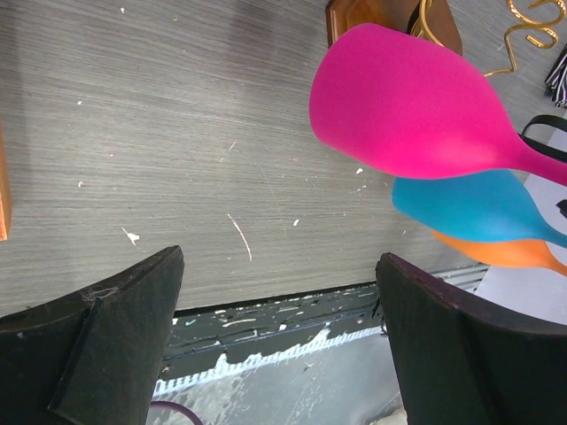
Say which is nearer to the lens: the spot at 482,384 or the spot at 19,109.
(a) the spot at 19,109 (b) the spot at 482,384
Answer:
b
Say which is nearer to the lens: the spot at 352,358 or the spot at 423,373.
(a) the spot at 423,373 (b) the spot at 352,358
Answer:
a
Say which is nearer to the lens: the spot at 77,354 or the spot at 547,228.
(a) the spot at 547,228 (b) the spot at 77,354
Answer:
b
